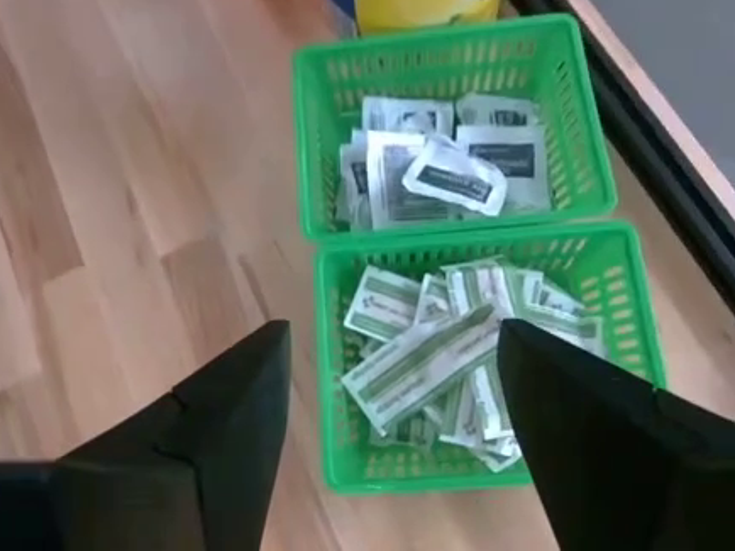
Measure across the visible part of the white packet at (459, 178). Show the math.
True span: about 5.0 cm
Opposite edges: (413, 163), (504, 193)
Apparent span = sqrt((504 - 413)^2 + (193 - 163)^2) = 96 px
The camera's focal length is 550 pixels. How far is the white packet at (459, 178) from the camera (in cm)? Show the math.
Distance = focal length * true span / apparent span = 550 * 5.0 / 96 = 28.6 cm
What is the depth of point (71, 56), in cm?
38.1
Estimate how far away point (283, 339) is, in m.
0.10
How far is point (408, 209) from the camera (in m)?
0.29
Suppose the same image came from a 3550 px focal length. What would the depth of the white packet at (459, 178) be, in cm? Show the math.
Distance = focal length * true span / apparent span = 3550 * 5.0 / 96 = 184.9 cm
